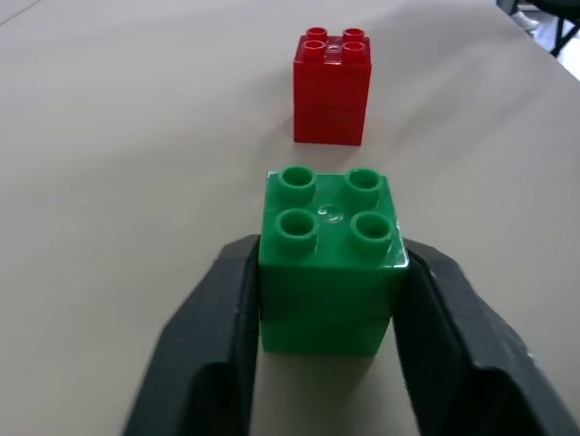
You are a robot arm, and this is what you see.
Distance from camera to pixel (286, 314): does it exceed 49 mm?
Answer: Yes.
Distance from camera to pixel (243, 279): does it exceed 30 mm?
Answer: Yes.
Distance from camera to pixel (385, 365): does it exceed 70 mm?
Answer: Yes.
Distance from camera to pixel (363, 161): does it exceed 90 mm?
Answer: Yes.
